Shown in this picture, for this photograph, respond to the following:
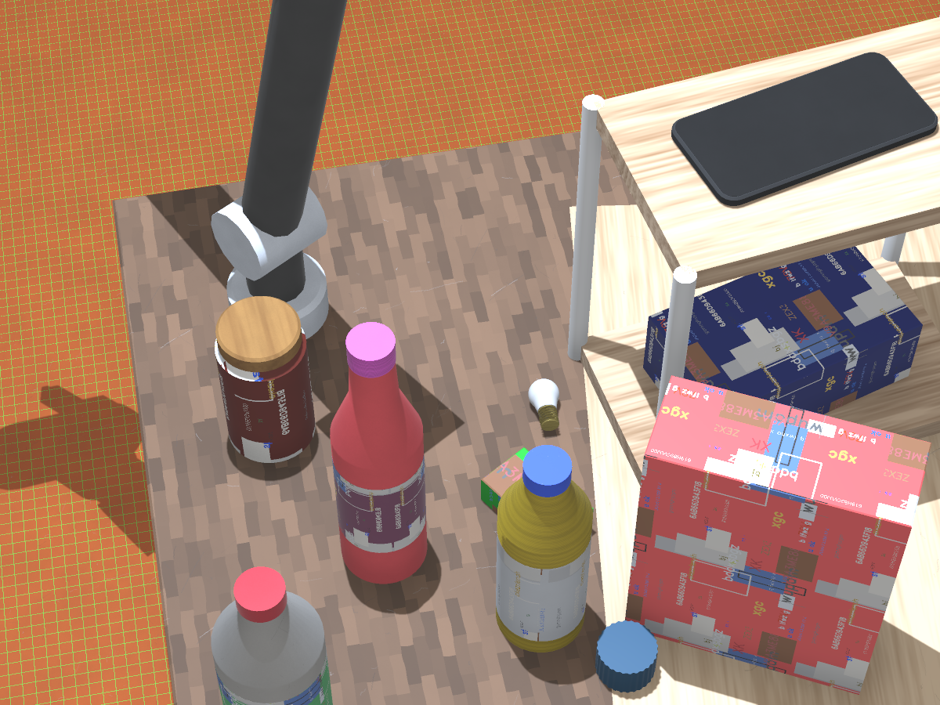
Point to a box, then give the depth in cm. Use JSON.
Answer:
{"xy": [771, 532], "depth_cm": 120.5}

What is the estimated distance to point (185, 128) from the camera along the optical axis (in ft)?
8.485

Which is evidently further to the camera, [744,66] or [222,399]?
[222,399]

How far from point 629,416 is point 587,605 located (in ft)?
0.500

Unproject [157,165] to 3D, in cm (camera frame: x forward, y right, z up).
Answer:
(254.5, -39.9, 23.9)

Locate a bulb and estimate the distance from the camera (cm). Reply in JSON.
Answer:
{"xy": [545, 403], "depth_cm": 144.2}

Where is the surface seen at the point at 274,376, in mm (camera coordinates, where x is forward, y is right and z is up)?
(1350, -132, -16)

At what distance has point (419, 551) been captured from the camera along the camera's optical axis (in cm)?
136.3

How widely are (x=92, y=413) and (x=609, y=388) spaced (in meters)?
1.009

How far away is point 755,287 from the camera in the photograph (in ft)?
4.691

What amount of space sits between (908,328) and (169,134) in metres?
1.391

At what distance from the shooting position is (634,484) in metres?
1.419

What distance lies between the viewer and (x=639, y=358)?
146.8 centimetres

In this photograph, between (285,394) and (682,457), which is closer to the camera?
(682,457)

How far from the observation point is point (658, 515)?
1230 mm

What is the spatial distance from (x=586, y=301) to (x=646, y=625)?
24.4 centimetres

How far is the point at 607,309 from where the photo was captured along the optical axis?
1.518 meters

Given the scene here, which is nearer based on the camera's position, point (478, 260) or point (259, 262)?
point (259, 262)

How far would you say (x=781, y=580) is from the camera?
124.1cm
